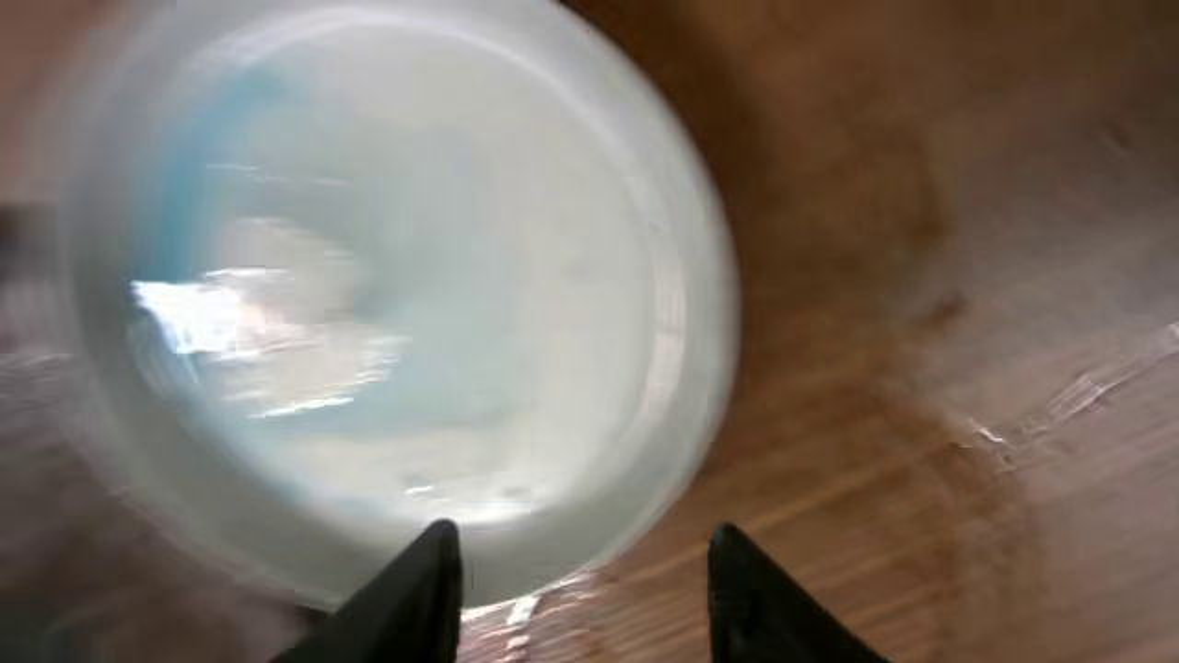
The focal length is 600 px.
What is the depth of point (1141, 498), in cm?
18.9
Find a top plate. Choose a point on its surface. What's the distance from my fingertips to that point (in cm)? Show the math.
Where the fingertips would meet: at (582, 548), depth ≈ 9.5 cm
Top plate: at (389, 295), depth ≈ 18.2 cm
Forward = object depth − fingertip depth = 18.2 − 9.5 = 8.7 cm
Right of the fingertips ≈ -5.9 cm
Down from the fingertips ≈ -4.5 cm
Straight-line distance = √(forward² + right² + down²) = √(8.7² + (-5.9)² + (-4.5)²) = 11.4 cm
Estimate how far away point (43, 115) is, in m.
0.182
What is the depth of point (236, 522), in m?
0.195
